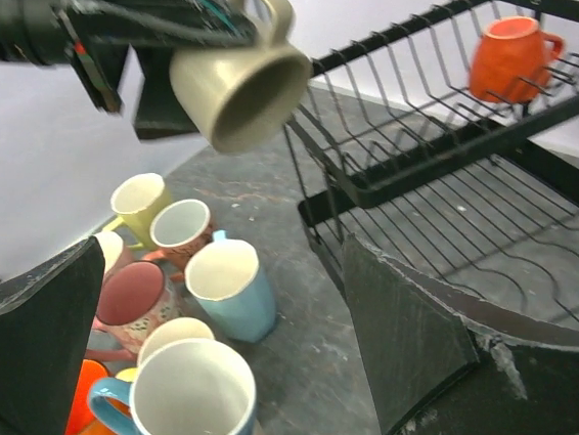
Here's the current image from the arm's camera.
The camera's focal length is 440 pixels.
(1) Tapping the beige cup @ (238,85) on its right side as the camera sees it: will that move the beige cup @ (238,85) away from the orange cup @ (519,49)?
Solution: Yes.
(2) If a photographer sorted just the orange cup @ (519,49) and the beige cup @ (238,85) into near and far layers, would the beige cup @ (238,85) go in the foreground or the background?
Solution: The foreground.
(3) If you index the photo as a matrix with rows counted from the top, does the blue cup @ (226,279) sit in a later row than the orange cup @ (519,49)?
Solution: Yes.
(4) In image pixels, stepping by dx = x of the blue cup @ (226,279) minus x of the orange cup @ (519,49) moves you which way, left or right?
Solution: Left.
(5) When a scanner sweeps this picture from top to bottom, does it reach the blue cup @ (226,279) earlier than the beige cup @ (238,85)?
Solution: No.
